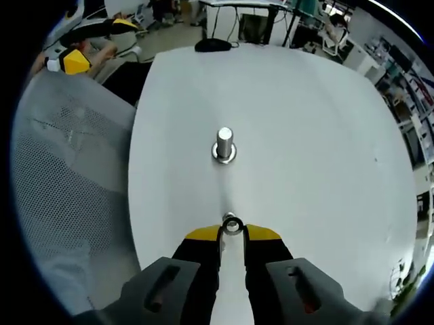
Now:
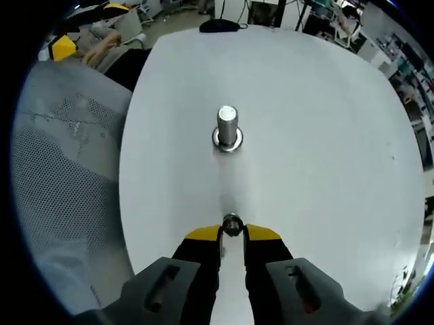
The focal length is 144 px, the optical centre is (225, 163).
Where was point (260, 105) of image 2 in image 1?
[251, 122]
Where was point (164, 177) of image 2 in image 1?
[170, 186]
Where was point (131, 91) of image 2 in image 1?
[133, 106]
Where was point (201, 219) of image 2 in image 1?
[203, 221]
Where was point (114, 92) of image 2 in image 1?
[119, 107]
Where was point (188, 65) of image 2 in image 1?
[187, 84]
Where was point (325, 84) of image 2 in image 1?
[310, 97]
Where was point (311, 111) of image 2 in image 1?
[296, 124]
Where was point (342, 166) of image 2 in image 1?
[325, 171]
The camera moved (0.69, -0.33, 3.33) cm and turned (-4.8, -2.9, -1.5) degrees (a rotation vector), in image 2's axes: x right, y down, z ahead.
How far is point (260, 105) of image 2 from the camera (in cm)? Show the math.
In image 1: (251, 122)
Lens distortion: small
Without the rotation = (251, 122) rotated by (4.8, 2.9, 1.5) degrees = (261, 109)
Disparity in y = 109 - 105 = 4 px, too small to triangulate
Depth: about 20.3 cm
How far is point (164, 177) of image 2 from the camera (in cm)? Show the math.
In image 1: (170, 186)
Lens distortion: too large to triangulate
Depth: about 17.6 cm
